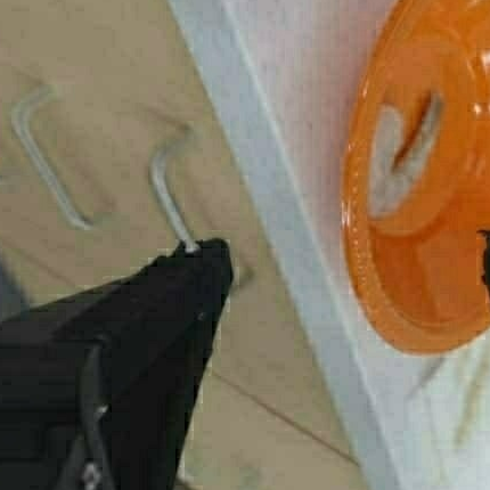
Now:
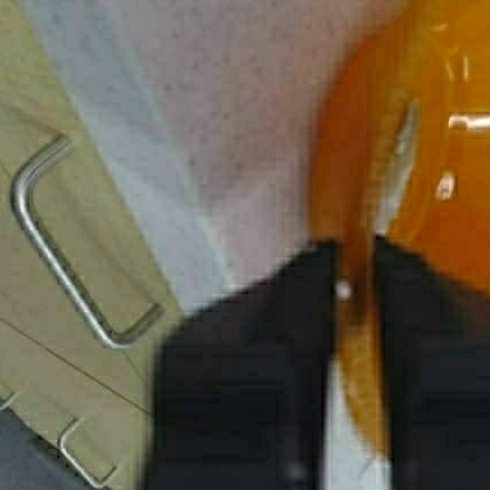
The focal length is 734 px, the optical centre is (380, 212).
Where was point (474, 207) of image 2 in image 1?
out of view
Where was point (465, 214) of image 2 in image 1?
out of view
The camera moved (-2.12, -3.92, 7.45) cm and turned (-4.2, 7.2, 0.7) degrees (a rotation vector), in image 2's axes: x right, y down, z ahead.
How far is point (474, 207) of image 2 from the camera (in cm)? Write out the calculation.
Match in image 1: out of view, so can't triangulate
Estimated depth ≈ 27.8 cm
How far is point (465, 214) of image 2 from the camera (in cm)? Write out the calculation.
Match in image 1: out of view, so can't triangulate
Estimated depth ≈ 27.8 cm
